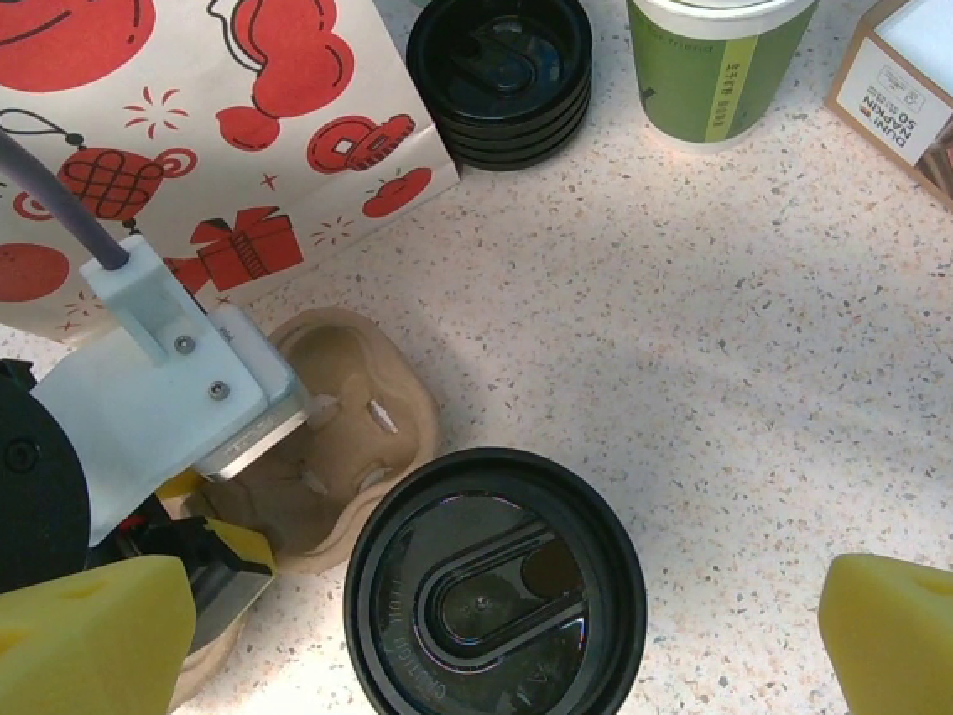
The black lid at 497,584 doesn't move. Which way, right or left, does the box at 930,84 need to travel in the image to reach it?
left
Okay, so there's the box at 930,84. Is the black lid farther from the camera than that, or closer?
closer
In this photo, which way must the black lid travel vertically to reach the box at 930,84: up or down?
up
